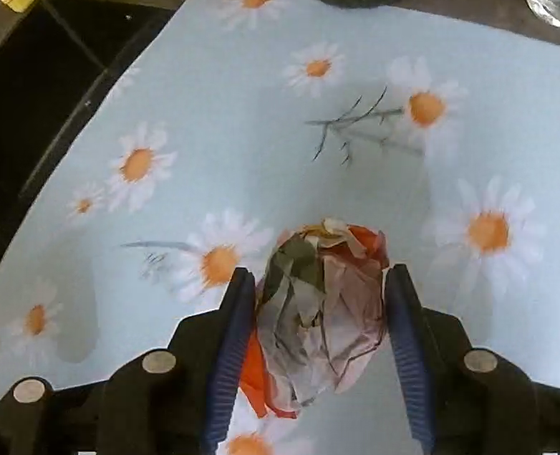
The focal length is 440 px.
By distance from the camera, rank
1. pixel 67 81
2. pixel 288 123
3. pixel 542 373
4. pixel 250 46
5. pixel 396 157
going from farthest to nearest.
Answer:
pixel 67 81 → pixel 250 46 → pixel 288 123 → pixel 396 157 → pixel 542 373

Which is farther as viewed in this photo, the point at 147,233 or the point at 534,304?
the point at 147,233

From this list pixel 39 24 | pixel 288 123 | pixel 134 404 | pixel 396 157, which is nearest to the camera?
pixel 134 404

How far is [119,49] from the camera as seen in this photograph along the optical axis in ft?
1.84

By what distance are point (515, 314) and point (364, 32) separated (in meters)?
0.19

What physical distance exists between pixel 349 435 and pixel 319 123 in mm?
160

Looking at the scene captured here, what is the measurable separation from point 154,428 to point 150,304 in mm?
180

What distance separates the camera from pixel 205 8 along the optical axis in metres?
0.33

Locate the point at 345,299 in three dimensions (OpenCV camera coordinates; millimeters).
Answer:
(16, 18, 106)

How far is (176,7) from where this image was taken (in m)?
0.35

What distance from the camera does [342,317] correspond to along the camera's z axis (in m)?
0.10

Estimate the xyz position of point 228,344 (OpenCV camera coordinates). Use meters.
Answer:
(-0.011, 0.025, 0.093)

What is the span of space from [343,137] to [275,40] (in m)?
0.10

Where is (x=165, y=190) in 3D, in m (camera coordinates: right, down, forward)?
(-0.071, -0.022, 0.266)

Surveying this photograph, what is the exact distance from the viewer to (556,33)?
19.4cm

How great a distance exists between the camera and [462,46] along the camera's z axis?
0.22 m

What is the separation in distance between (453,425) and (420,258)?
126 millimetres

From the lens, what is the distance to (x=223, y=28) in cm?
30.7

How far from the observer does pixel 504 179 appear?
18.3 centimetres

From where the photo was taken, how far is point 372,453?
0.17 meters

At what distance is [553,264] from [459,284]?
0.04 meters

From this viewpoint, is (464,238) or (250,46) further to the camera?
(250,46)

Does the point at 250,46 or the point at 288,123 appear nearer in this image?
the point at 288,123
